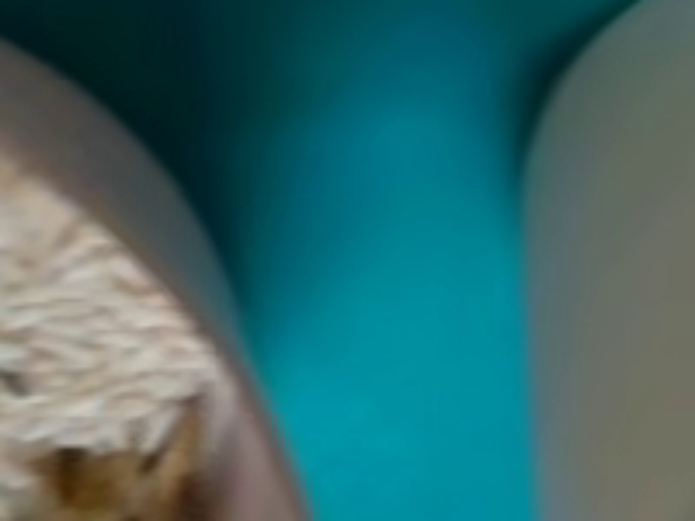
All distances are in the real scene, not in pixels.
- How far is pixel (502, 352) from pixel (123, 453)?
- 50 mm
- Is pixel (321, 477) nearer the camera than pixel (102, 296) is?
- no
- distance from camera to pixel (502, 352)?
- 148 mm
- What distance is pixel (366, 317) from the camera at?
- 146 mm
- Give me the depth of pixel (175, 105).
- 133 mm
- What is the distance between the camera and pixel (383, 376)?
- 150 mm
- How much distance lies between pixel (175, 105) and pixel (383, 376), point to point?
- 45 mm
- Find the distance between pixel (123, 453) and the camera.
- 134 mm
